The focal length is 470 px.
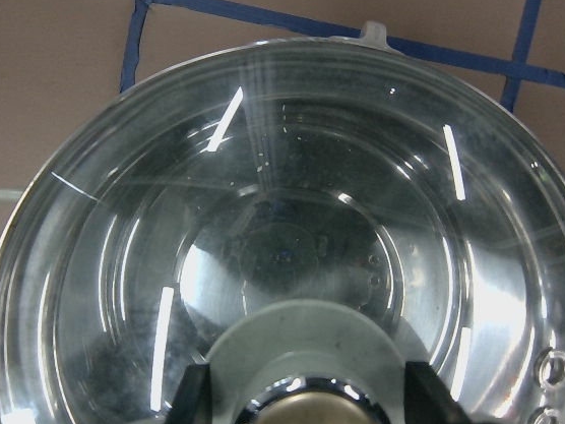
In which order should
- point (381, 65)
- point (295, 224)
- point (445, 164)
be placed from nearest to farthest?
point (381, 65)
point (445, 164)
point (295, 224)

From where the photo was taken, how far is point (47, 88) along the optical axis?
0.294m

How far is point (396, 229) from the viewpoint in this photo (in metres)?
0.242

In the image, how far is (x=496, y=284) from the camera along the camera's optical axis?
21.3cm

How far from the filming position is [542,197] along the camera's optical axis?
180mm

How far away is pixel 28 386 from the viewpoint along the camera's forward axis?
0.586 ft

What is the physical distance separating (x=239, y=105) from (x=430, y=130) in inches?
2.98

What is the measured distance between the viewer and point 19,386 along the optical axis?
17.6cm

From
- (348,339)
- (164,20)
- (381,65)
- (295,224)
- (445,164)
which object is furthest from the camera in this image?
(164,20)

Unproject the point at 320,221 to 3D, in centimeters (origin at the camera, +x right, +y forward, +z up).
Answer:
(2.0, 24.5, -0.5)

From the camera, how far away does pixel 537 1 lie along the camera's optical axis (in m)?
0.298

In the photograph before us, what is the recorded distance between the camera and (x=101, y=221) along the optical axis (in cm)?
19.2

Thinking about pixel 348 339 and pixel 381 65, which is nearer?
pixel 348 339

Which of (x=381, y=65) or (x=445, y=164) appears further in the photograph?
(x=445, y=164)

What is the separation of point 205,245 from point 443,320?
12.9 centimetres

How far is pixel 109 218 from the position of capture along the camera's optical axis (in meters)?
0.195

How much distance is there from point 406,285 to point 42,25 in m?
0.269

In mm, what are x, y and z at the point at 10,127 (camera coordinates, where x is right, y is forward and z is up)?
(-174, 297, 54)

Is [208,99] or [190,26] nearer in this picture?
[208,99]

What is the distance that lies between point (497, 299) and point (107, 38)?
266 mm

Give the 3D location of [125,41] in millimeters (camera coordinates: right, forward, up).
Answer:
(-98, 292, 107)

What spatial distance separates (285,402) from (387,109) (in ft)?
0.380

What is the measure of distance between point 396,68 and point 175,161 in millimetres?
96
